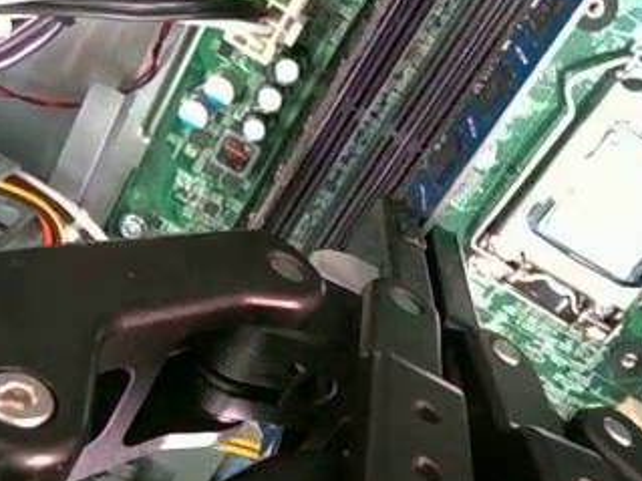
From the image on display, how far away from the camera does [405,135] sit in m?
0.213

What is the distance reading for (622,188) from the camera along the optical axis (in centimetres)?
21.1

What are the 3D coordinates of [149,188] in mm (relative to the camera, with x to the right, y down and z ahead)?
(-49, -15, 232)

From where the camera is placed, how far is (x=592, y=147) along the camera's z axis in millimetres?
208

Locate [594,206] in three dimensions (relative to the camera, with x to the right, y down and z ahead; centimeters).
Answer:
(7.4, -0.9, 21.4)

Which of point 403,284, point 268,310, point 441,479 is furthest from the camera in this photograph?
point 403,284

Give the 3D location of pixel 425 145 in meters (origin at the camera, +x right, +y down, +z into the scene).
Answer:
(0.028, -0.025, 0.212)

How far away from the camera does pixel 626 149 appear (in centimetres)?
20.7

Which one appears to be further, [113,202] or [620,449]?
[113,202]

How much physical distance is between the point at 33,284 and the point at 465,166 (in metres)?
0.106

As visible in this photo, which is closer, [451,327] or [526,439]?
[526,439]

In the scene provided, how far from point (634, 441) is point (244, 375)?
0.061 m

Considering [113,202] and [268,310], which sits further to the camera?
[113,202]

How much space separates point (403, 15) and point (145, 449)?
5.17 inches

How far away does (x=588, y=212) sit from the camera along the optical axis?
0.215 meters

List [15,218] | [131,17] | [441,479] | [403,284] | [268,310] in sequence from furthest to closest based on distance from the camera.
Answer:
[15,218]
[131,17]
[403,284]
[268,310]
[441,479]

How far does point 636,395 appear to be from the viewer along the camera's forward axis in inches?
9.64

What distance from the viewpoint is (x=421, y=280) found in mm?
143

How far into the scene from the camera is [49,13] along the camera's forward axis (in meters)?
0.158

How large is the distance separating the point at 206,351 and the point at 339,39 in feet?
0.383

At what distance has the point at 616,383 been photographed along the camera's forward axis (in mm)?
244

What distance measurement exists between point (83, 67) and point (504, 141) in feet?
0.397
